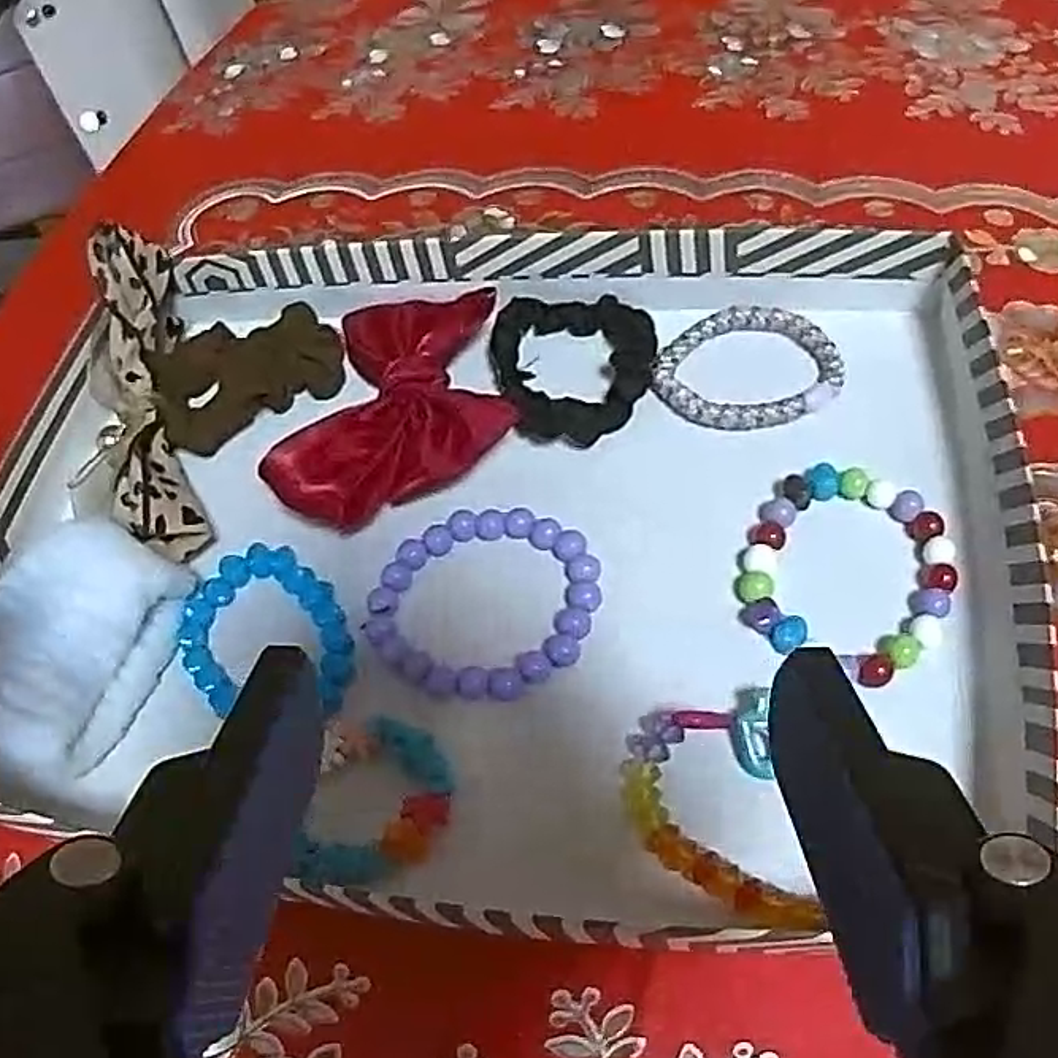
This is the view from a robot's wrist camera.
**Question:** Could a parallel gripper set to 3 centimeters close around the black scrunchie at (614, 322)? Reply YES or NO.
**Answer:** NO

**Question:** Compute the depth of the red bow at (384, 451) in camera coordinates. (in centimetres) Number only.
**Answer:** 30.4

**Question:** What is the depth value of the black scrunchie at (614, 322) in centimetres? Number only.
**Answer:** 34.1

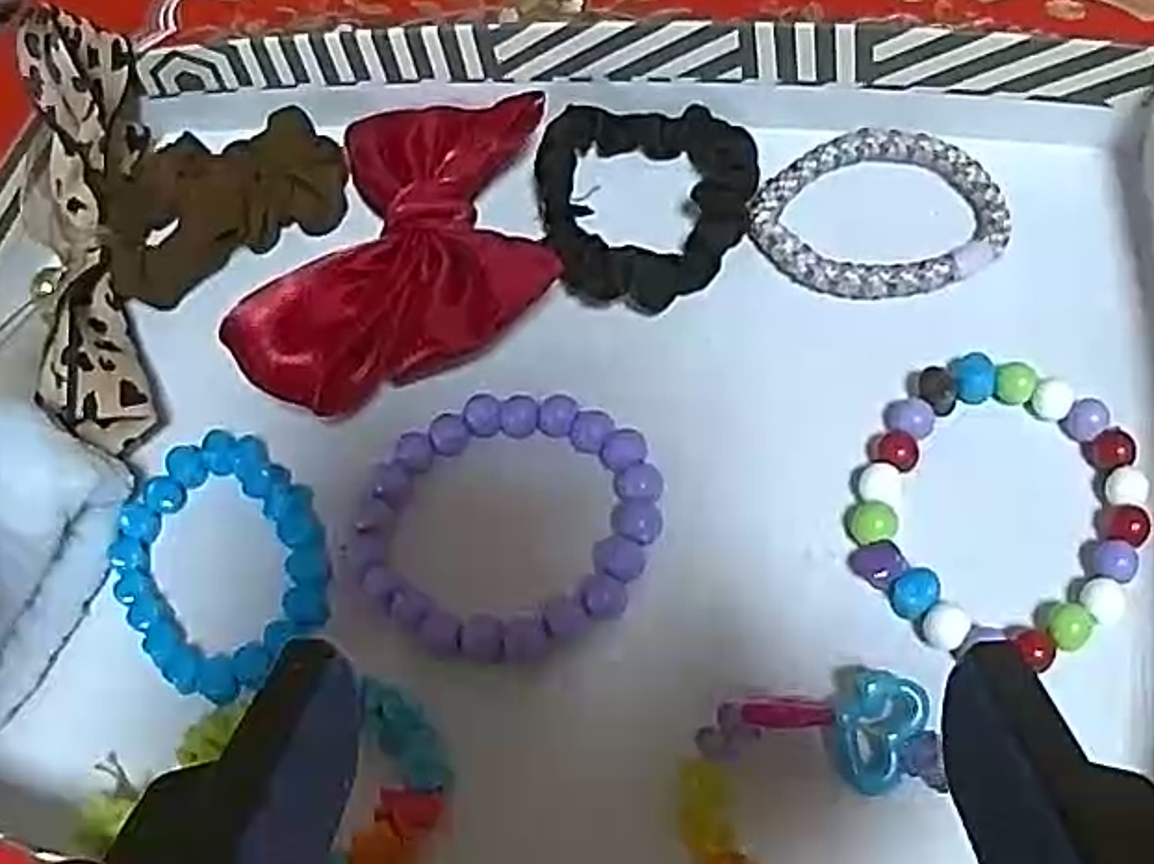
**Question:** Compute the depth of the black scrunchie at (605, 273) in camera coordinates. (in centimetres) Number only.
**Answer:** 27.7

**Question:** What is the depth value of the red velvet bow at (420, 299) in centimetres? Number only.
**Answer:** 26.3

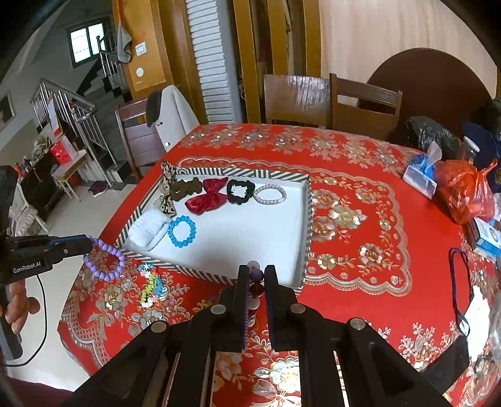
**Question:** Compute the depth of the red embroidered cloth at (378, 265) in camera coordinates. (in centimetres) Number only.
**Answer:** 26.1

**Question:** What is the depth value of the striped tray at (251, 231) in centimetres? Number only.
**Answer:** 32.4

